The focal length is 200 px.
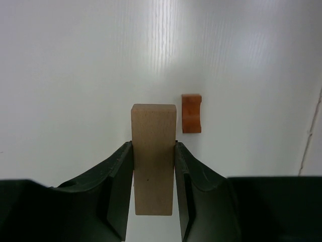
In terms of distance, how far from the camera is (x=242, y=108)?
332 mm

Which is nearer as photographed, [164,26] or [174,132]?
[174,132]

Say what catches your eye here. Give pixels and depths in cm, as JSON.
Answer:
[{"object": "tan block", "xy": [153, 123], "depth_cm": 12.7}]

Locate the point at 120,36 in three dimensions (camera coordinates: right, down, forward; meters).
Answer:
(-0.067, -0.133, 0.310)

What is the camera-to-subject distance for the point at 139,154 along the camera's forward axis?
5.32 inches

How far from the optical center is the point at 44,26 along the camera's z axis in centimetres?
31.0

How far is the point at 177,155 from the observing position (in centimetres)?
11.8

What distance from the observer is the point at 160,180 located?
0.466 feet

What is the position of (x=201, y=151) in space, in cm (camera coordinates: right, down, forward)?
(6.9, 5.5, 35.4)

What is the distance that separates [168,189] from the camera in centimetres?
14.6

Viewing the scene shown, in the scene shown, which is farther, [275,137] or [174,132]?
[275,137]

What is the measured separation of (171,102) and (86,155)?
0.186 m

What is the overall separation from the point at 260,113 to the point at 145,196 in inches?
10.48

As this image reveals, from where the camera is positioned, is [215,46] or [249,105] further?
[249,105]

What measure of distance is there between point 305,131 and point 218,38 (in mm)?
218

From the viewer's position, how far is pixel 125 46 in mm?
313

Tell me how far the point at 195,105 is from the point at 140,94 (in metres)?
0.094

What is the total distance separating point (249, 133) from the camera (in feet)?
1.123
